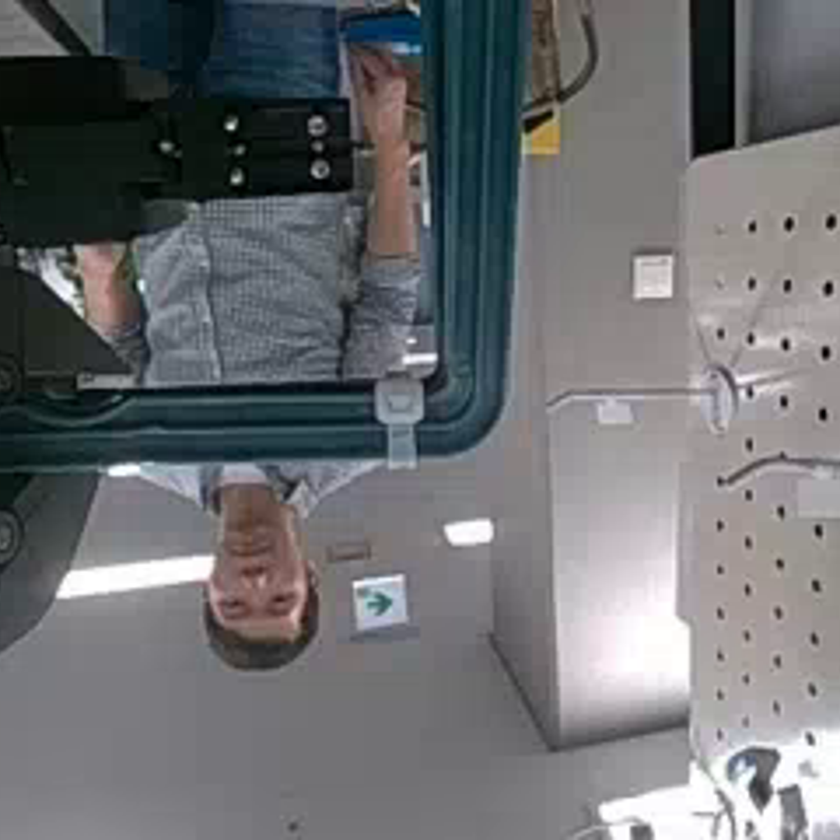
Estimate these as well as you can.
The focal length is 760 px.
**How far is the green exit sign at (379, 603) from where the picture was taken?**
3289 mm

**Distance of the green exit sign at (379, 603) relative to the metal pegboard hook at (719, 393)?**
2988 mm

